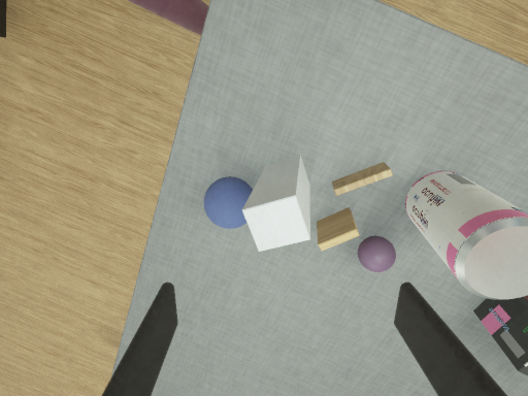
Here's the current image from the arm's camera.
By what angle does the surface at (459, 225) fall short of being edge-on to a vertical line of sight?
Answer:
0°.
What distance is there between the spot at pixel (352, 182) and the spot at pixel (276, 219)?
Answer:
0.12 metres.
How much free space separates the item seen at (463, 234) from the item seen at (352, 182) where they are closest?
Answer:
0.03 metres.
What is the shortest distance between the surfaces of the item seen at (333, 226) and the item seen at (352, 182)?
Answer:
0.03 metres.
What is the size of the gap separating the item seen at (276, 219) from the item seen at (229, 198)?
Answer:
0.02 metres.
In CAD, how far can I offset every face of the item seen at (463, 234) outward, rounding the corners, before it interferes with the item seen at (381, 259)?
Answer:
0.03 metres.
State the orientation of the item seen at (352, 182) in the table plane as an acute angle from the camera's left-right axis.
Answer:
25°.
